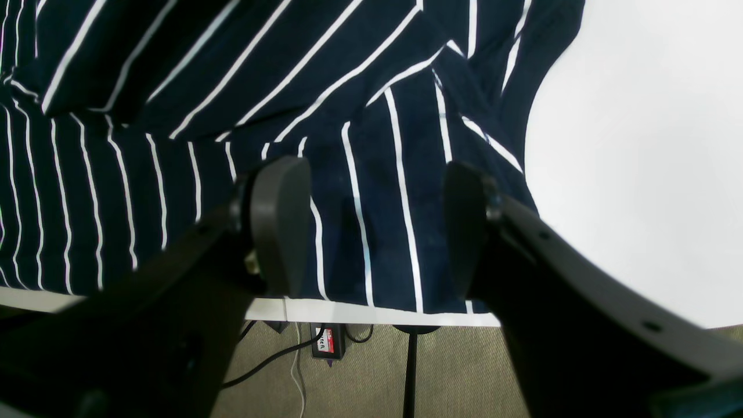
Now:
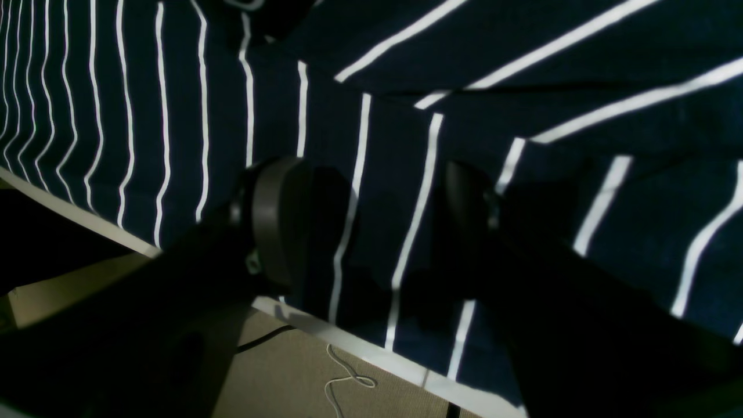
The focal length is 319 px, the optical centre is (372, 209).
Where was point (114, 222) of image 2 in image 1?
[37, 287]
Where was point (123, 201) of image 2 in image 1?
[44, 267]
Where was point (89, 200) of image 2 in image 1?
[14, 276]
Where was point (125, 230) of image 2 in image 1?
[48, 291]
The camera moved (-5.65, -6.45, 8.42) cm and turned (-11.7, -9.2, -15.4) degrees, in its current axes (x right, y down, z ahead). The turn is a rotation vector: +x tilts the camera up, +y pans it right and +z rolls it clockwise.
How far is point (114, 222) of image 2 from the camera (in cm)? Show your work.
In image 1: (37, 287)
Lens distortion: small
Corrected for the turn = (37, 287) rotated by (11.7, 9.2, 15.4) degrees = (131, 143)
Shift in y = 143 - 222 = -79 px
Pixels from centre = 143 - 209 = -66 px
Depth = (focal length * move down - pixels from centre * move ahead) / shift = (319 * (-6.45) - (-66) * 8.42) / (-79) = (-2057.55 - (-555.72)) / (-79) = -1501.83 / (-79) = 19.0 cm
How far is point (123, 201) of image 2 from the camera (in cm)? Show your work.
In image 1: (44, 267)
Lens distortion: small
Corrected for the turn = (44, 267) rotated by (11.7, 9.2, 15.4) degrees = (137, 127)
Shift in y = 127 - 201 = -74 px
Pixels from centre = 127 - 209 = -82 px
Depth = (focal length * move down - pixels from centre * move ahead) / shift = (319 * (-6.45) - (-82) * 8.42) / (-74) = (-2057.55 - (-690.44)) / (-74) = -1367.11 / (-74) = 18.5 cm
